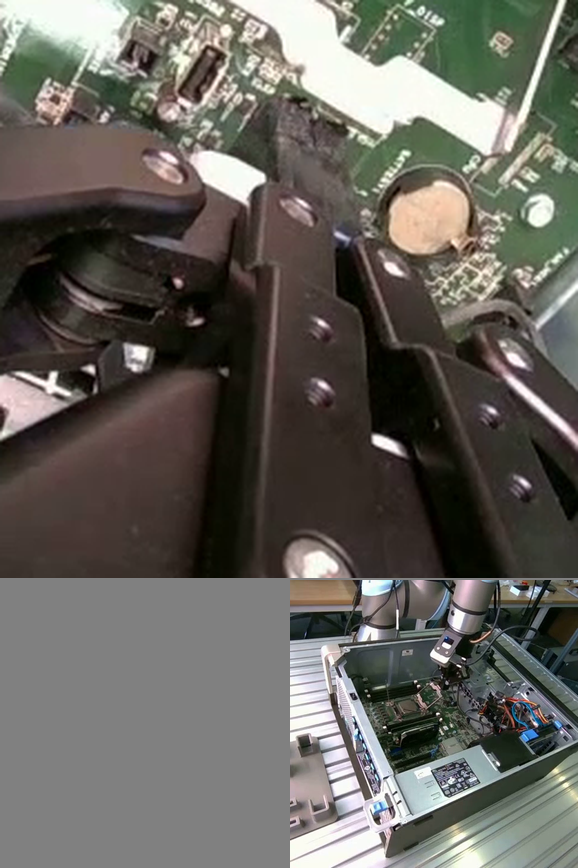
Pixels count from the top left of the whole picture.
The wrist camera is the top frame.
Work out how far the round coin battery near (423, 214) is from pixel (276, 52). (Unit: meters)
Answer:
0.052 meters
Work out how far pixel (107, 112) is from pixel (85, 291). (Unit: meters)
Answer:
0.095 meters
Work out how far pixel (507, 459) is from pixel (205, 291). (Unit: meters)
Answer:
0.047 meters
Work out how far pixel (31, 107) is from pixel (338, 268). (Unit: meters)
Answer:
0.098 meters
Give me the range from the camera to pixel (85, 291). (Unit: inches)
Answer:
4.5 inches
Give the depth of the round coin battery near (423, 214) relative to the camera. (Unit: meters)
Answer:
0.212 meters
